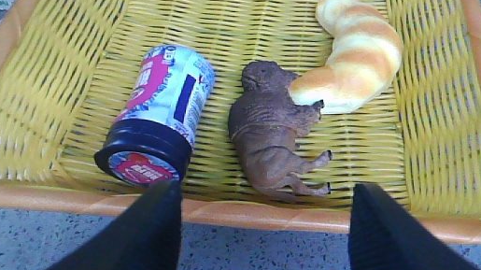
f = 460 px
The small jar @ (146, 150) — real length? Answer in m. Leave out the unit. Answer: 0.087
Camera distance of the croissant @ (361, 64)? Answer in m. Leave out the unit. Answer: 0.303
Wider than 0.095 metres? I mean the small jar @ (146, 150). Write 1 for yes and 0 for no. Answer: 0
